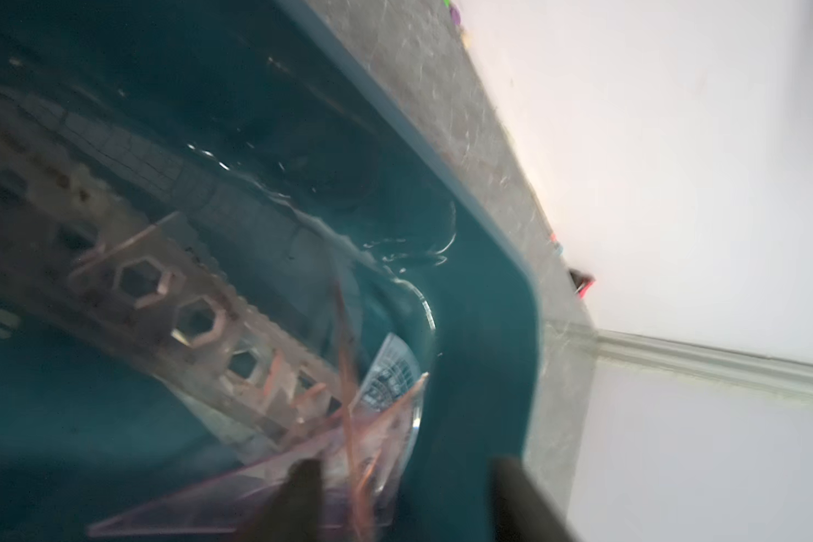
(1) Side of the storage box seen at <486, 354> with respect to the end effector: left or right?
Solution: right
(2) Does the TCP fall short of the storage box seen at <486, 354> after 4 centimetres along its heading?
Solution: yep
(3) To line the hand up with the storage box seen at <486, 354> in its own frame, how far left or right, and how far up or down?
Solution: right 4.7 centimetres, then down 4.0 centimetres
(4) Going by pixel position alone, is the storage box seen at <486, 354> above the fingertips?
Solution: yep
